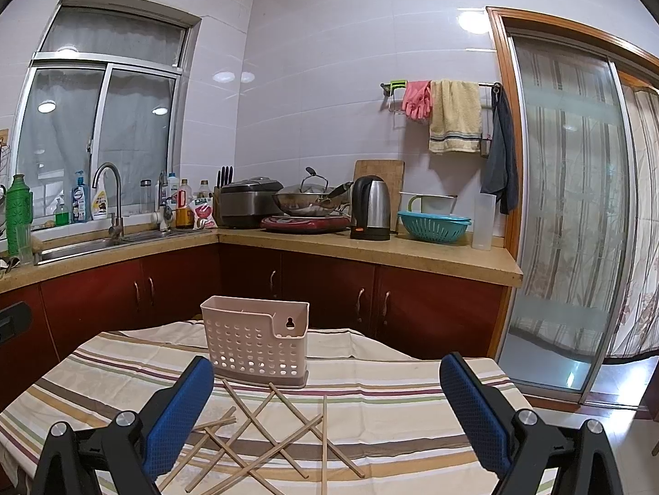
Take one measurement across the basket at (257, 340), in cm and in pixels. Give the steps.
True span ~ 15.3 cm
Edge pixels: (251, 383), (257, 299)
Span in pixels = sqrt((257 - 251)**2 + (383 - 299)**2) = 84 px
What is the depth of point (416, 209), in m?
1.069
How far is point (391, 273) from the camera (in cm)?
78.2
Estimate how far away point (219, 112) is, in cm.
159.7
